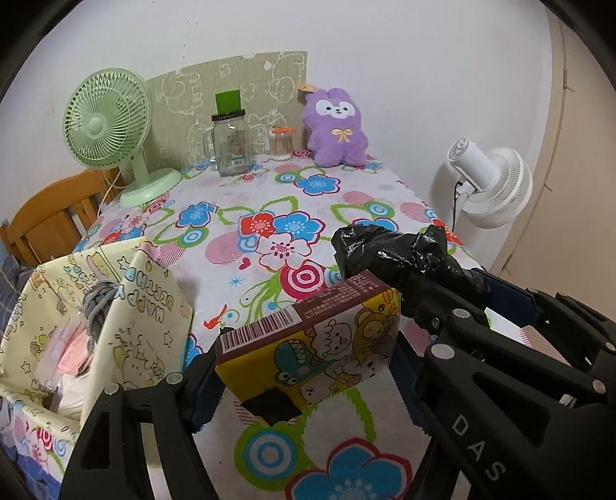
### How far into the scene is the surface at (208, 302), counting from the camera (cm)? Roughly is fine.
Approximately 22 cm

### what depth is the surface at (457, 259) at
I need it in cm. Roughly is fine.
Approximately 27 cm

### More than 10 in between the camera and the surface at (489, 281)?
No

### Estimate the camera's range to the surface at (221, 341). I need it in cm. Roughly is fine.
Approximately 8 cm

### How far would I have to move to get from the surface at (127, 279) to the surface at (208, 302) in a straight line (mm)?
Approximately 112 mm

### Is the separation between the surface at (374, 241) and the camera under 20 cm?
Yes

